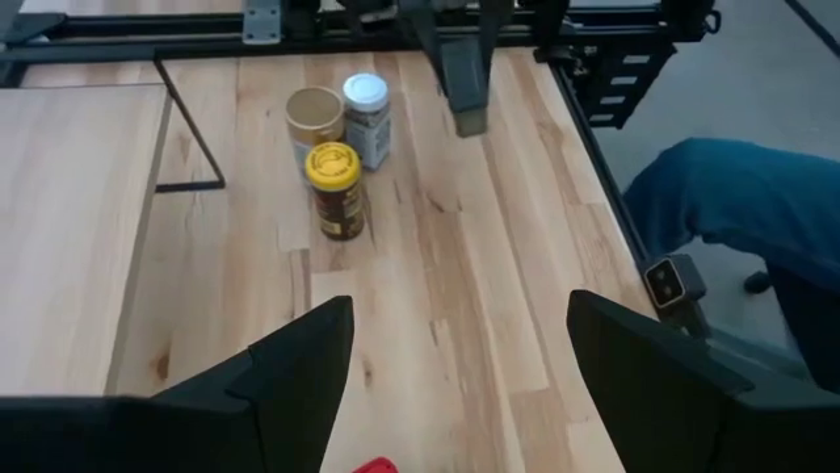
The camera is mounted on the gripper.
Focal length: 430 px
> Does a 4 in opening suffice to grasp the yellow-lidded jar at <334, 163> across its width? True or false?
true
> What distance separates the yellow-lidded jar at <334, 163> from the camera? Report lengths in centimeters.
38.5 cm
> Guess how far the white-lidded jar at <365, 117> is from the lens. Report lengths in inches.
17.4 in
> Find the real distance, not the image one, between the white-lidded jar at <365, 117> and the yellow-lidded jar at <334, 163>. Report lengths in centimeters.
8.4 cm
